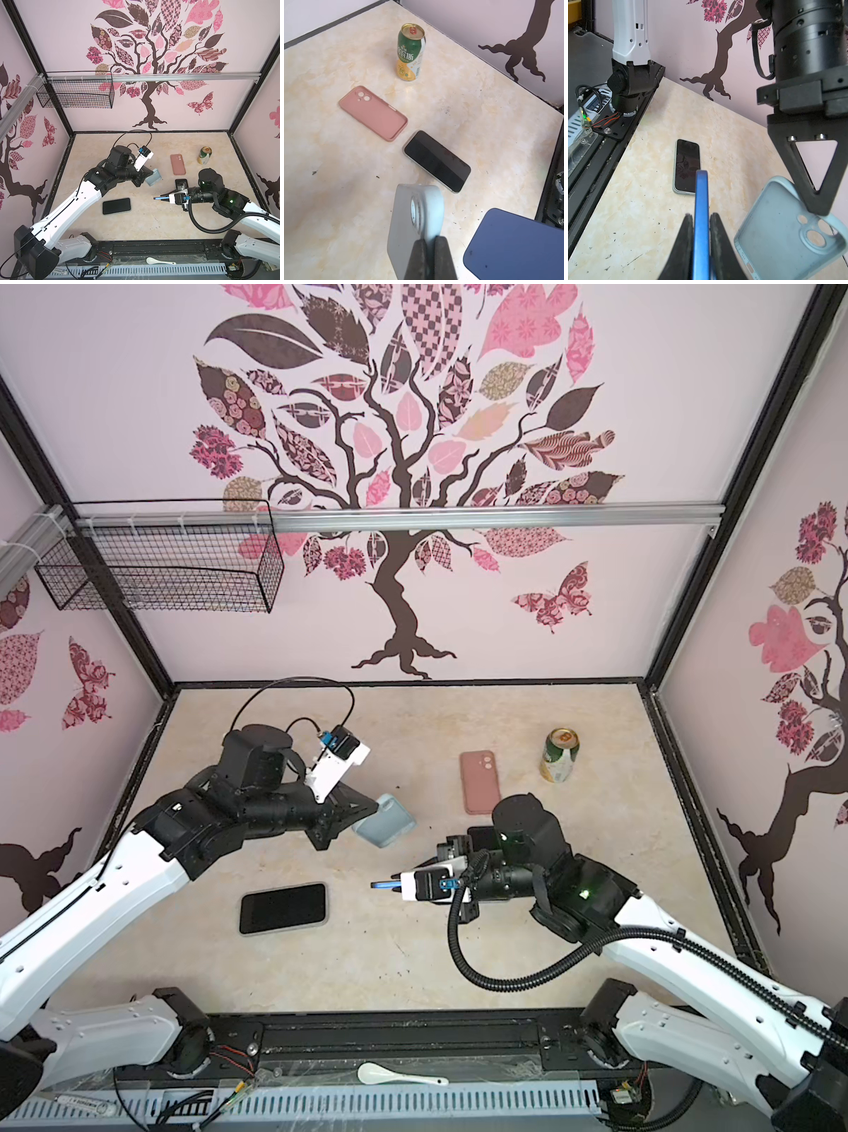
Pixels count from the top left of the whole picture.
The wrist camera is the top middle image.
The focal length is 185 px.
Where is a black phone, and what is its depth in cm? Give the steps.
Position in the image: (437, 161)
Edges: (410, 139), (465, 181)
Size in the image = √((465 - 410)² + (181 - 139)²) = 69 px
True size ≈ 14.8 cm
Distance = focal length · true size / size in the image = 185 · 14.8 / 69 = 39.7 cm
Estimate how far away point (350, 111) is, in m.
0.420
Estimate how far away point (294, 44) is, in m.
0.502
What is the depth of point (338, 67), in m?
0.476
